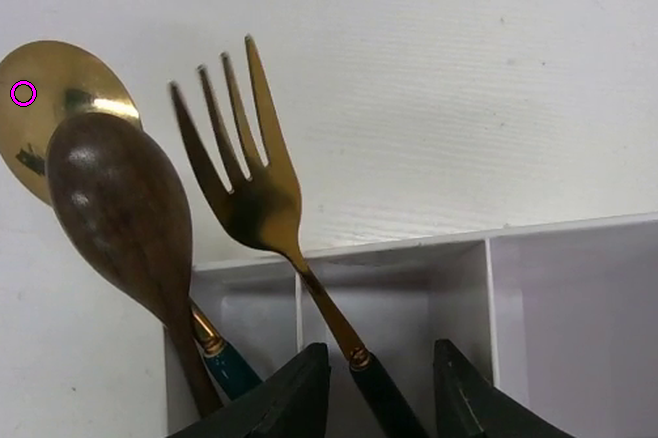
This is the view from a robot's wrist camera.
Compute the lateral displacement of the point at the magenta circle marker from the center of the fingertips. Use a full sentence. The off-center distance of the point at the magenta circle marker from the gripper centerline is 9.0 cm to the left.
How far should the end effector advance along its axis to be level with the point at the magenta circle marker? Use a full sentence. In the gripper's forward direction, the gap from the tips to the point at the magenta circle marker measures 4.0 cm.
